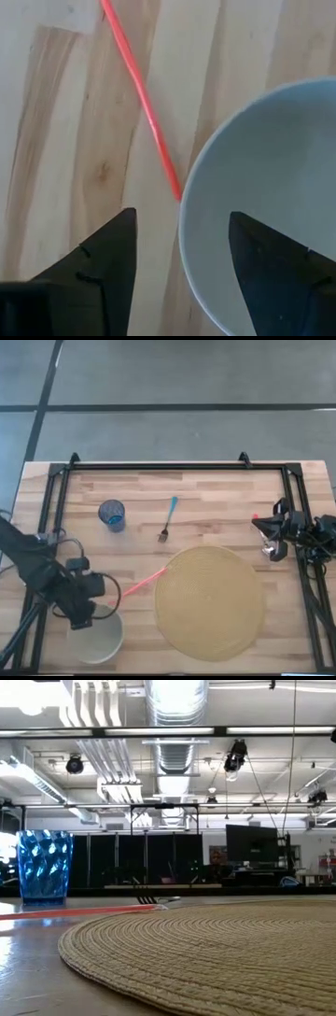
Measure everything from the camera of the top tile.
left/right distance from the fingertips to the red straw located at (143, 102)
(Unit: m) left by 0.023 m
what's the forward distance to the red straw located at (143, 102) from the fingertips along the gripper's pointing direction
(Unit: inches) 5.1 in
